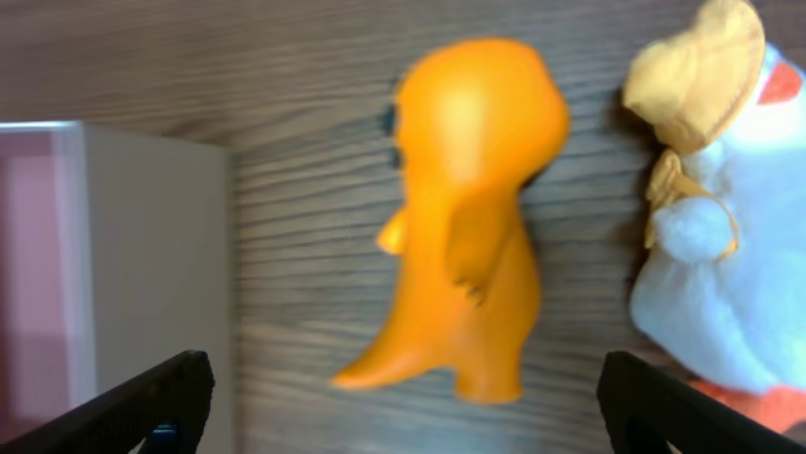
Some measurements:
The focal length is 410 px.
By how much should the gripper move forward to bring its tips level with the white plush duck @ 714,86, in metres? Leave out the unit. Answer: 0.067
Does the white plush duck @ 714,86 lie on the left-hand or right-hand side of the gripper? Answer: right
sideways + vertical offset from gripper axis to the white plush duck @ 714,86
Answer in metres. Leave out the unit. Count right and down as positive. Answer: [0.102, -0.058]
